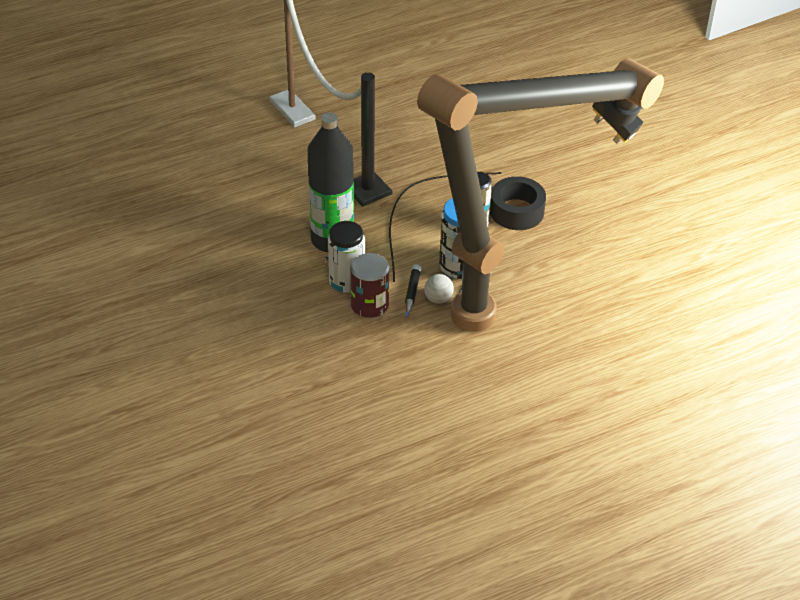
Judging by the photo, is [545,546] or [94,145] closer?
[545,546]

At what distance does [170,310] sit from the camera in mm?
2817

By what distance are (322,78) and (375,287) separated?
53.6cm

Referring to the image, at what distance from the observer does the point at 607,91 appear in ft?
8.32

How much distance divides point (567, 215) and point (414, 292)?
1.314ft

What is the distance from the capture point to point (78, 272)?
2885 millimetres

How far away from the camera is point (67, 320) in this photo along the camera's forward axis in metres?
2.79

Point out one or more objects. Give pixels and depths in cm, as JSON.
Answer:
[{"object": "jar", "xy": [343, 252], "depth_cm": 277.1}]

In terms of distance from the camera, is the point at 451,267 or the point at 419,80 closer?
the point at 451,267

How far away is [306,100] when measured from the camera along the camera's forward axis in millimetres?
3272

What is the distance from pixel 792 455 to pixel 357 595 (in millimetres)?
821

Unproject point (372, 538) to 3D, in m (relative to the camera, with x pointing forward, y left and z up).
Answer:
(2.458, 0.046, -0.401)

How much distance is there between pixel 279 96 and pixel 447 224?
2.164 ft

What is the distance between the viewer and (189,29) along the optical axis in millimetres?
3452

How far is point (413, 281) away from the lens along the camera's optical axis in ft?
9.37

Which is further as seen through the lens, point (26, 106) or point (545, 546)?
point (26, 106)

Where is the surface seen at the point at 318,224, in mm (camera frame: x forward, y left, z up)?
(2889, 161, 149)

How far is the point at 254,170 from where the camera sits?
310.5 cm
